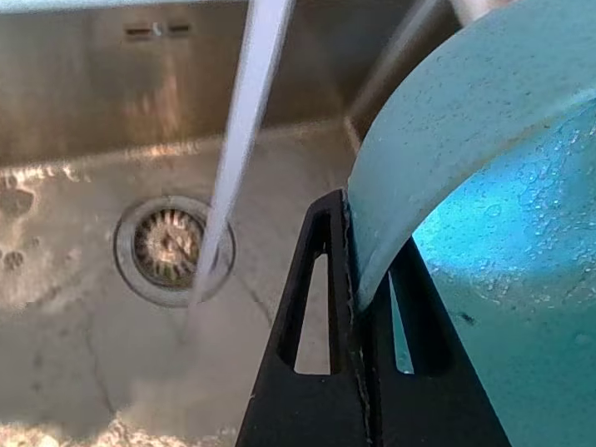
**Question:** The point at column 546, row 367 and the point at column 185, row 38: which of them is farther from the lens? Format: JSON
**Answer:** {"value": "point at column 185, row 38"}

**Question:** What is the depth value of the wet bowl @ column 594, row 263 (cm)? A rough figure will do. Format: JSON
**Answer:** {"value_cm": 16}

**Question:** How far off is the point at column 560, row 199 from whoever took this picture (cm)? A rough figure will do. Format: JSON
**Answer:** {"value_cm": 16}

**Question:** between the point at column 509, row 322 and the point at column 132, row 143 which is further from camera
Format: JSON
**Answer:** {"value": "point at column 132, row 143"}

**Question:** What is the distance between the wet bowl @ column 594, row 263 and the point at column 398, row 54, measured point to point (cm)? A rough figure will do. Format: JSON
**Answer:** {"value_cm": 39}

